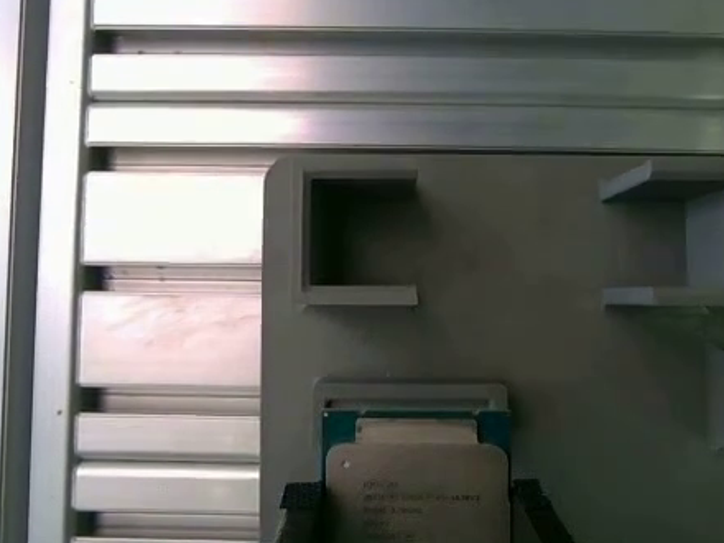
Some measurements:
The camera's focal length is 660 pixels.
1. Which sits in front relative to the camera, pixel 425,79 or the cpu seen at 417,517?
the cpu seen at 417,517
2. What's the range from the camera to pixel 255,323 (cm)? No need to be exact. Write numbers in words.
twenty-two centimetres
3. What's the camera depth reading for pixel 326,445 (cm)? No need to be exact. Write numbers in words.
fifteen centimetres
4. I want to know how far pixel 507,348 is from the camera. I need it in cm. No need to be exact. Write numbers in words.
twenty-one centimetres
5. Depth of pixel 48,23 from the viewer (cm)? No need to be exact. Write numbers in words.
twenty-two centimetres
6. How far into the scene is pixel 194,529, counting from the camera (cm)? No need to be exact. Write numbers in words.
twenty-two centimetres
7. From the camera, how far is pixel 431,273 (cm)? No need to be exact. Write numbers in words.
twenty-one centimetres
